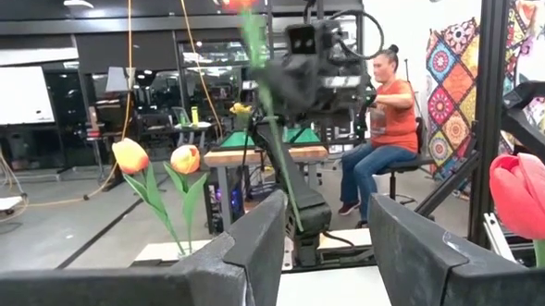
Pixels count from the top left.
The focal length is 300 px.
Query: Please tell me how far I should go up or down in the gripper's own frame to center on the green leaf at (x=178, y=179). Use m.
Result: The gripper should go 0.115m down.
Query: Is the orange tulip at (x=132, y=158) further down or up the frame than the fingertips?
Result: The orange tulip at (x=132, y=158) is further up in the frame.
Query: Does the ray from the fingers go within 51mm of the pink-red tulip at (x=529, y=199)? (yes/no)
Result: no
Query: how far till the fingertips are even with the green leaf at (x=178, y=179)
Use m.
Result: Still 0.279m.
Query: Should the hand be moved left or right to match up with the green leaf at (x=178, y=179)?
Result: Left, no doubt.
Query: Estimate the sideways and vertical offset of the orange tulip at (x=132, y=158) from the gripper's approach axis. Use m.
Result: Move 0.226m left and 0.078m down.
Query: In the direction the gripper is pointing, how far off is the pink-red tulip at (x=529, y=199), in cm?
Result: That'd be 3.9cm.
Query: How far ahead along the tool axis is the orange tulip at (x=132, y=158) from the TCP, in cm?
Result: That'd be 26.3cm.
